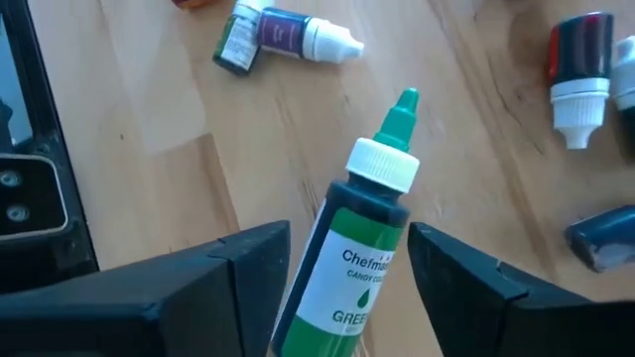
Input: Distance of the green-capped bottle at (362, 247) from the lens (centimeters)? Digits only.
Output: 11.8
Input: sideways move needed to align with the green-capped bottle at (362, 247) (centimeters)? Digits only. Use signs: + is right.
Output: 0.4
